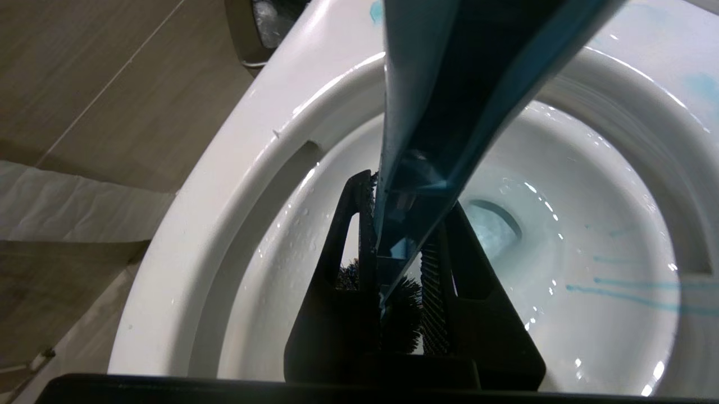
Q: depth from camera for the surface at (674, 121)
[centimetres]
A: 19.7 cm
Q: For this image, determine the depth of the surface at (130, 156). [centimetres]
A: 56.6 cm
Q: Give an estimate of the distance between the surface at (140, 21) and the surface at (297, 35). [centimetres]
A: 32.9 cm
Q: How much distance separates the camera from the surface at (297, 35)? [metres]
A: 0.246 m
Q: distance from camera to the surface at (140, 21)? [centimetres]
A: 45.1 cm
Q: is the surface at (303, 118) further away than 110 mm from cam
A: yes
